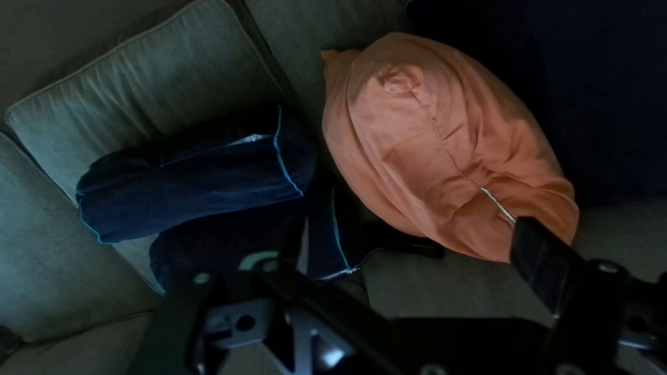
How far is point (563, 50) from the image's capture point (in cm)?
42.5

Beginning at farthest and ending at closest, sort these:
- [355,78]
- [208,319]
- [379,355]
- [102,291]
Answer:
[102,291] > [355,78] > [208,319] > [379,355]

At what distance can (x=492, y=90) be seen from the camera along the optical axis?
44.3 centimetres

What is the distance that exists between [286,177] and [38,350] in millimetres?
1068

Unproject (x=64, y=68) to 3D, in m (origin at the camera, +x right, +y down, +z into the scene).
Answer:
(-0.518, -0.232, 0.731)

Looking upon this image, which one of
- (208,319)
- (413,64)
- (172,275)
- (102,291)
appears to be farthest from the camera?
(102,291)

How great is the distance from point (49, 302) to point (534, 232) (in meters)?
1.284

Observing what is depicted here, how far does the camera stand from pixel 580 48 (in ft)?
1.363

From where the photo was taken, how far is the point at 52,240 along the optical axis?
92.3cm

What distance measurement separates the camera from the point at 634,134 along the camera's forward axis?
43.8cm

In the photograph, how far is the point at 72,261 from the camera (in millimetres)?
954

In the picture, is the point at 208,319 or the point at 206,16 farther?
the point at 206,16

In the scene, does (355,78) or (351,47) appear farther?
(351,47)

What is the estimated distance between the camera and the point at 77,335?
3.521 ft

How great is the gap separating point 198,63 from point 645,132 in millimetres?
645

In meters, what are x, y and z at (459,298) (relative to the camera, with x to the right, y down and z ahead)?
(0.197, 0.173, 0.610)

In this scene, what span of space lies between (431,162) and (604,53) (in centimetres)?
21.4

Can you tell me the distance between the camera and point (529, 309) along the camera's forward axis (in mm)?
544

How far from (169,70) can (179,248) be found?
322mm

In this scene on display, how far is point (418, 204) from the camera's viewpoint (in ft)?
1.655

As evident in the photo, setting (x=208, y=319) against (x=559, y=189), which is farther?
(x=559, y=189)

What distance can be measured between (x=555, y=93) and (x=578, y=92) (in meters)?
0.024

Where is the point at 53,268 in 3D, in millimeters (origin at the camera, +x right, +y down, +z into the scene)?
(-719, 201, 974)
